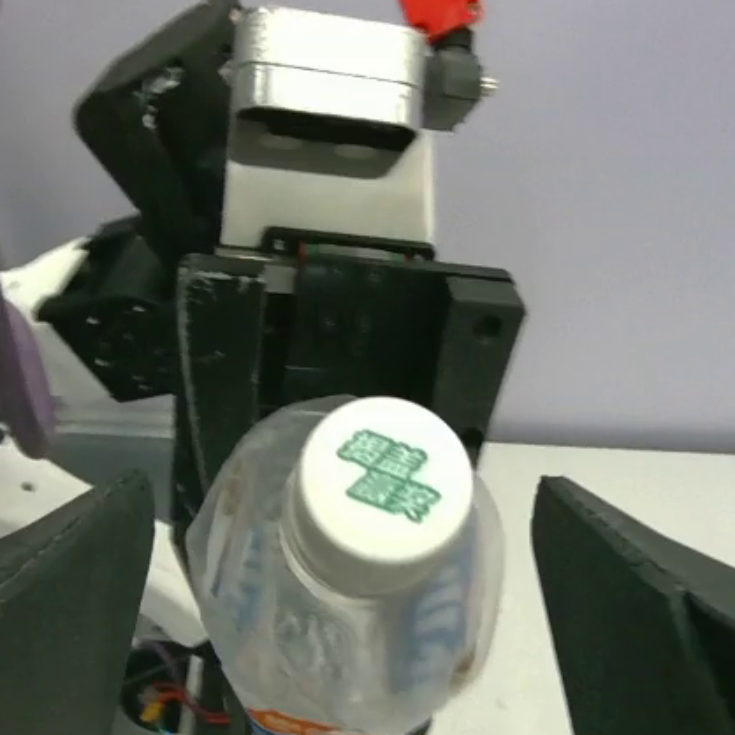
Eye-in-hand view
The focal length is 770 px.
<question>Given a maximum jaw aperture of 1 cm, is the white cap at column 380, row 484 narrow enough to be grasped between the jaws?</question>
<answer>no</answer>
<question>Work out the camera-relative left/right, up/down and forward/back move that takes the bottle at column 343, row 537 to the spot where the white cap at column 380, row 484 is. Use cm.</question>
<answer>right 0.6, up 0.8, forward 0.2</answer>
